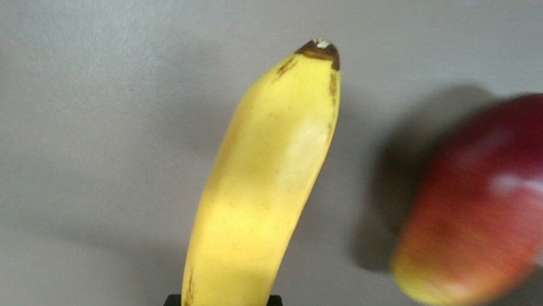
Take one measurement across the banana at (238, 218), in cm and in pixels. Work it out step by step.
Actual span ≈ 3.4 cm
Edges: (198, 207), (292, 233)
Apparent span = √((292 - 198)² + (233 - 207)²) = 98 px
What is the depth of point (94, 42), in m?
0.19
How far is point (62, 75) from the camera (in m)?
0.20
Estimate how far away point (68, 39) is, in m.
0.19
